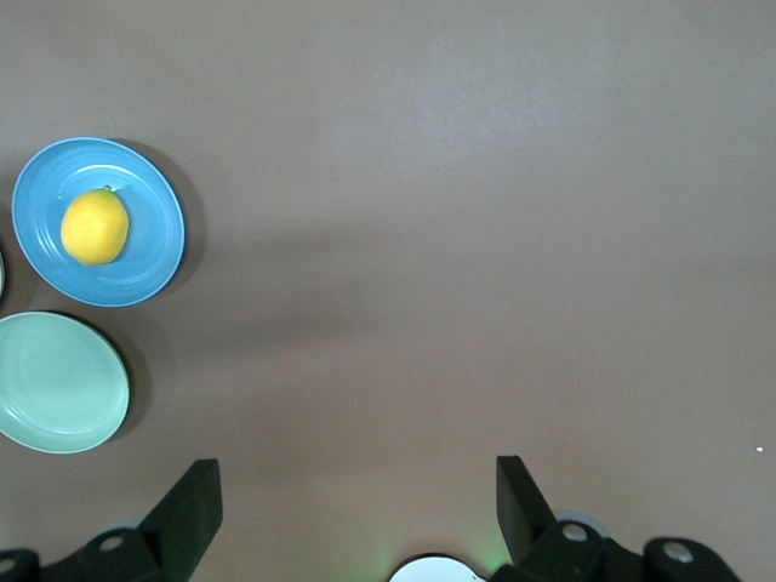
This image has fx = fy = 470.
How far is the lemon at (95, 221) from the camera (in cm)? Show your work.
True size: about 8.3 cm
Edge pixels: (95, 189), (95, 264)
Size in the image = 264 - 189 = 75 px
Distance = focal length * true size / size in the image = 470 * 8.3 / 75 = 52.0 cm
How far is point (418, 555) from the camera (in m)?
0.677
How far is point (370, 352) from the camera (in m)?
0.605
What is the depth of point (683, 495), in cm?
65.0
